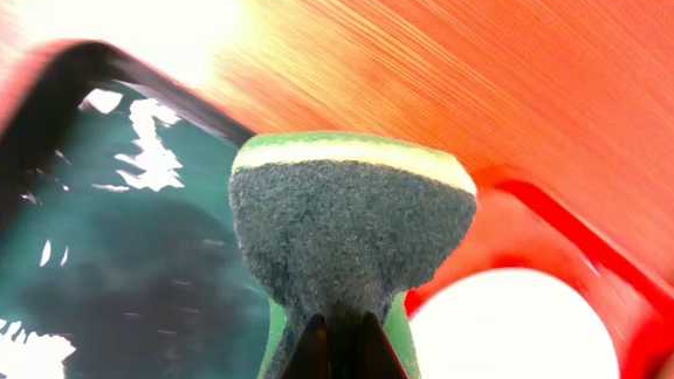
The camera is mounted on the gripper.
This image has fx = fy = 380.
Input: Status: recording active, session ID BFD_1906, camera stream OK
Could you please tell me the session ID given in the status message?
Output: The session ID is BFD_1906.
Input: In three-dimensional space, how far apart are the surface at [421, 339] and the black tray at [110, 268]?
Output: 0.188 m
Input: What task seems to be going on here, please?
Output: Moving a sponge-like piece, perhaps between trays
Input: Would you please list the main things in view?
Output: Gripper, sponge-like piece, black tray, red tray, round white item
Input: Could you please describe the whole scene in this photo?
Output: A dark gripper is holding a soft, sponge-like piece that is dark grey with yellow and green edges. Behind it, on an orange wood-look surface, there is a black-rimmed tray with a shiny dark green interior on the left. On the right is a red tray with a round white item in it, and the background is blurry.
